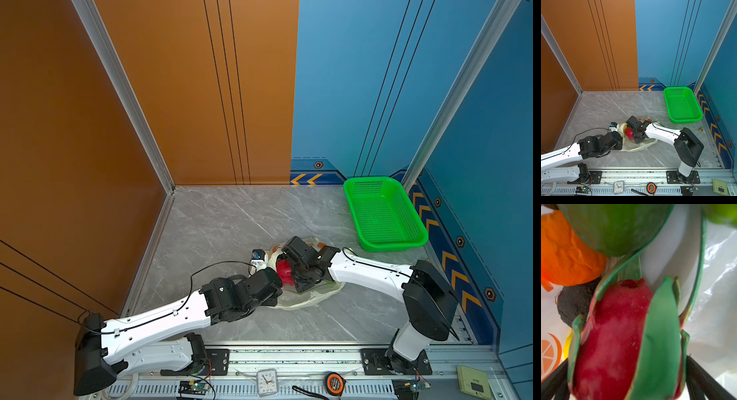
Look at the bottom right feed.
Query: Is the distance from the camera to the dark avocado at (574, 304) greater than the distance to point (578, 260)?
Result: Yes
Query: Is the distance from the camera to point (691, 352) greater than the distance to point (570, 266)?
Result: Yes
Query: Is the distance from the camera to point (583, 343) greater than the distance to point (570, 302)?
Result: No
